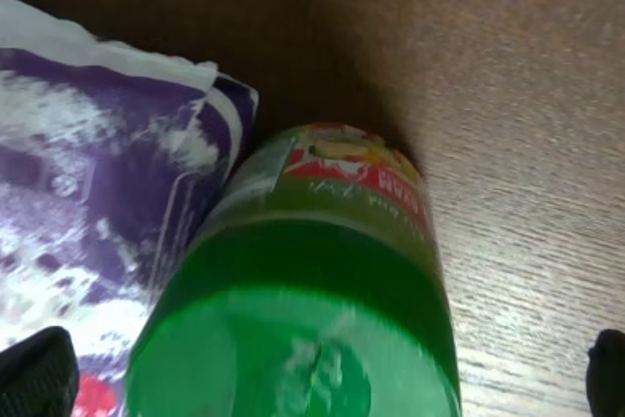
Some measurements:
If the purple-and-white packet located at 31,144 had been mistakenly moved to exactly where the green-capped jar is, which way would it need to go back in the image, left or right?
left
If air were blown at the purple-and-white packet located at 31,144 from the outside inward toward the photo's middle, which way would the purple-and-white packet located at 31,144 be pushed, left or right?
right
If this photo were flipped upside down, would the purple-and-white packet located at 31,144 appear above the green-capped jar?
no
